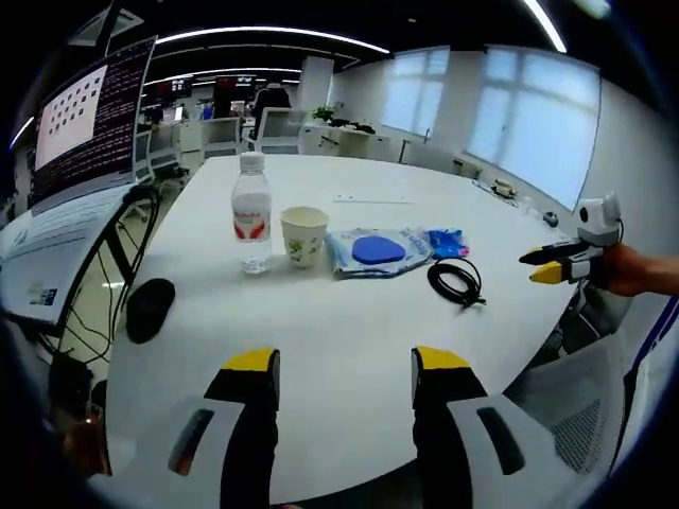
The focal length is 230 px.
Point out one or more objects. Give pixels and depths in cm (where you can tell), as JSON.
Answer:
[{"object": "monitor", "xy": [90, 117]}, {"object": "coiled black cable", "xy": [456, 284]}, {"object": "thin white strip", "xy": [368, 197], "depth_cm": 67.1}, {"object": "paper cup", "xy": [303, 235], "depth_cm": 31.3}, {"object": "black mouse", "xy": [151, 308]}, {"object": "water bottle", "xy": [253, 212]}]

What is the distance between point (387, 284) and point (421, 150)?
1.645m

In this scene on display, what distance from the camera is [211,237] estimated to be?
1.238ft

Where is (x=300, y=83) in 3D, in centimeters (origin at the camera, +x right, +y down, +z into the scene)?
(-125.8, -473.2, 484.8)

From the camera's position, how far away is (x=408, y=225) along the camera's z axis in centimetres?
55.6

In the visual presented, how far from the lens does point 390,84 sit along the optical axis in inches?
137.88

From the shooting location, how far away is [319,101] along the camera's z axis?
5.331 meters

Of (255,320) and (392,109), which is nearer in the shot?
(255,320)

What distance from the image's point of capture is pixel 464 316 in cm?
31.8

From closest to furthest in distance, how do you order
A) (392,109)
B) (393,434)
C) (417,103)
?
(393,434), (417,103), (392,109)

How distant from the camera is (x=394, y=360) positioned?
0.243 m

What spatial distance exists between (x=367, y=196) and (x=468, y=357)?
54.1 cm

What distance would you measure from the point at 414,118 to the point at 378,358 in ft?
13.007

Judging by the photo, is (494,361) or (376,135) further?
(376,135)

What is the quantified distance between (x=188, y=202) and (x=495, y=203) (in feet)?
4.726

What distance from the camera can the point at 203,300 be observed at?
258 mm

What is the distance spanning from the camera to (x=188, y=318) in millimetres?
228

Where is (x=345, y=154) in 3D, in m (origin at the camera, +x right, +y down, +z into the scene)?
(-0.009, -1.679, 3.563)
